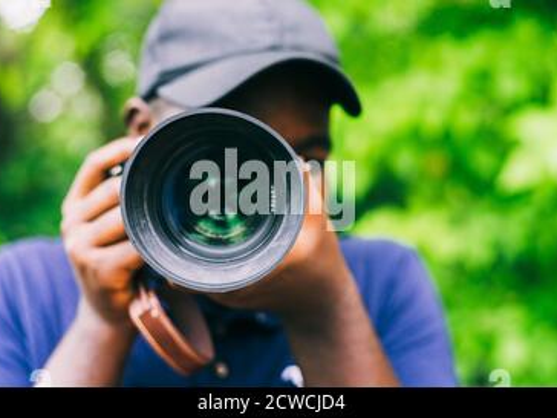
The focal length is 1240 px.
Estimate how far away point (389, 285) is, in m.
1.21
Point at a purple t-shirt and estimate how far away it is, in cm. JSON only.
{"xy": [239, 339], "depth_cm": 114.9}
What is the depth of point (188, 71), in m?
1.12
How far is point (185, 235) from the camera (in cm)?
101.7
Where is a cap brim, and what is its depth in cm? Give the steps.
Location: (247, 69)
Opposite edges: (158, 88), (346, 77)
Size in pixels = sqrt((346 - 158)**2 + (88 - 77)**2) = 188 px
True size ~ 16.6 cm
Depth = focal length * true size / size in pixels = 1240 * 16.6 / 188 = 109.5 cm
